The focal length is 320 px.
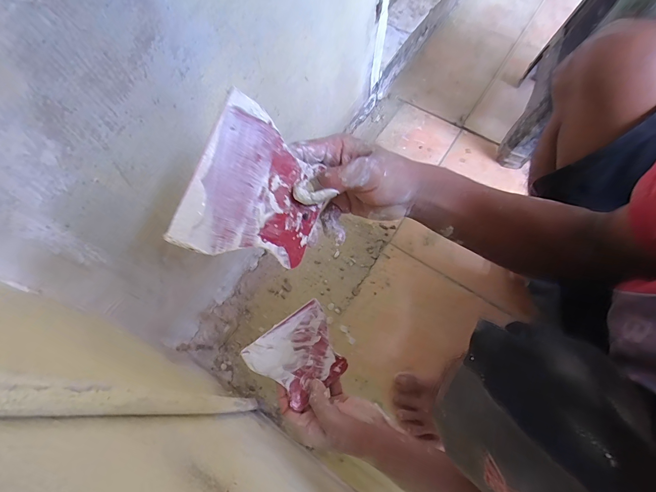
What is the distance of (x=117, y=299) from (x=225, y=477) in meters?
0.255

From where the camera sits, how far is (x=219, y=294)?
61.7 centimetres

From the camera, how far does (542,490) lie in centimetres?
19.6

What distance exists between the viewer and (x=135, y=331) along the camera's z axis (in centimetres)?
44.8

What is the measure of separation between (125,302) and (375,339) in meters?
0.437

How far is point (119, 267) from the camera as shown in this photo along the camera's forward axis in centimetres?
36.5

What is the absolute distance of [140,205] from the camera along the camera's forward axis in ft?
1.142

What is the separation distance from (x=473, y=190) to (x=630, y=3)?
0.439m

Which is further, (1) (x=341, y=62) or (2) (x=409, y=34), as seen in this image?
(2) (x=409, y=34)

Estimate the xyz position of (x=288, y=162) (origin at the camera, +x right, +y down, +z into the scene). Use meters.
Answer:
(-0.034, -0.071, 0.277)

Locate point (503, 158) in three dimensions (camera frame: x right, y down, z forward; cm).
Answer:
(42.1, -21.0, 77.3)

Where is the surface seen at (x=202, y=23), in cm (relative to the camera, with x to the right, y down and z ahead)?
(-11.7, -20.8, 30.1)

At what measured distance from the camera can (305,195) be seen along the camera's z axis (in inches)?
10.74

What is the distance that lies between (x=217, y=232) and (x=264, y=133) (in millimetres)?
89

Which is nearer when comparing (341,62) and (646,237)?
(646,237)

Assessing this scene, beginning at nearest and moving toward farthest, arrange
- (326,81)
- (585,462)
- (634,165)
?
(585,462) → (634,165) → (326,81)

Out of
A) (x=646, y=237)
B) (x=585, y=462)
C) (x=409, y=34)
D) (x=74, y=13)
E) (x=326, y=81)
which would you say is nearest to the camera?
(x=585, y=462)

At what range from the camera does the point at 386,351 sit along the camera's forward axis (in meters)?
0.633

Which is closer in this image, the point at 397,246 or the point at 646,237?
the point at 646,237

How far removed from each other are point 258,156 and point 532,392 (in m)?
0.257

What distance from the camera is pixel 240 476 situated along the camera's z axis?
260 millimetres

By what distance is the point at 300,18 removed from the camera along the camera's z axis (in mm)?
426

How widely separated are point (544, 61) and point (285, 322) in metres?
0.858
